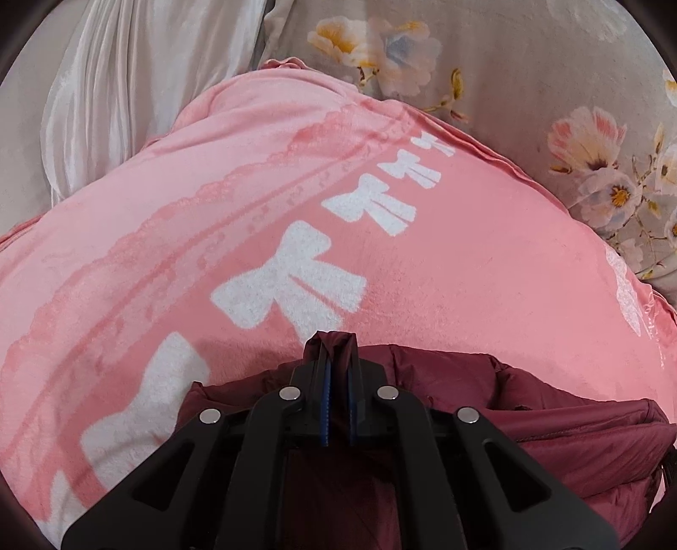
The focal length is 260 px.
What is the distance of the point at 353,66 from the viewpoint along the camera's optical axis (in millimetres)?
446

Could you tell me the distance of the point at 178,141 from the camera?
0.297m

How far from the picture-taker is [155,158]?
0.894 feet

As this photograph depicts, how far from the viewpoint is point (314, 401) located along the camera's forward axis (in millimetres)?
74

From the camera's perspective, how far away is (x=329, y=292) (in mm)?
193

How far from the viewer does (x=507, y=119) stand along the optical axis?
379mm

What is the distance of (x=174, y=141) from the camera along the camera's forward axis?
296 millimetres

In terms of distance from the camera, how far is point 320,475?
0.312ft

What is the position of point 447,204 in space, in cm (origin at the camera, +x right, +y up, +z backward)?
(15.3, 9.8, -33.3)

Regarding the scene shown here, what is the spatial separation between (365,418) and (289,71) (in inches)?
22.88

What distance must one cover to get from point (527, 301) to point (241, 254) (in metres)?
0.298

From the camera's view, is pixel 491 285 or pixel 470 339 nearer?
pixel 470 339

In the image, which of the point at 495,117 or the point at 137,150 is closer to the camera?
the point at 137,150

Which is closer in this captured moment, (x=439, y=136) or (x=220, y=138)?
(x=220, y=138)

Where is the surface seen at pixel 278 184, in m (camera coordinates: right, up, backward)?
(-0.069, 0.104, -0.284)

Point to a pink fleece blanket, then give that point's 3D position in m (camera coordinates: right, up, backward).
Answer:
[466, 262], at (0.139, 0.012, -0.258)

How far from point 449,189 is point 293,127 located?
0.847ft

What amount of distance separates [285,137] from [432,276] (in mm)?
286
